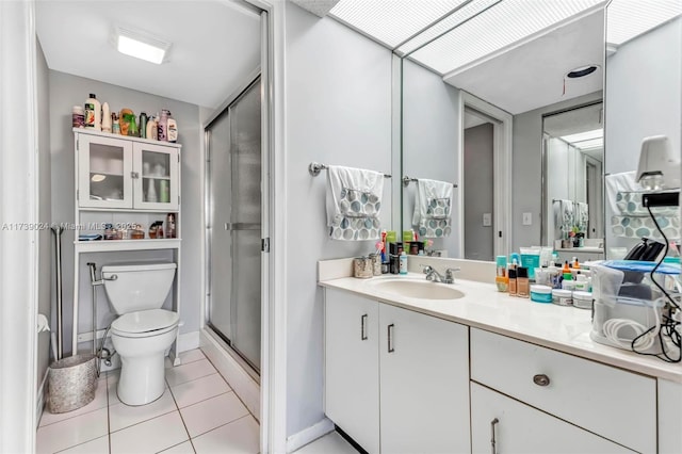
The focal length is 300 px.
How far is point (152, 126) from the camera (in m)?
2.290
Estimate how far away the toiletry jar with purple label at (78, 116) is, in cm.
198.4
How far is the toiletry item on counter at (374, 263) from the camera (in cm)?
167.8
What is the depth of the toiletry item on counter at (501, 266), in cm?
134.2
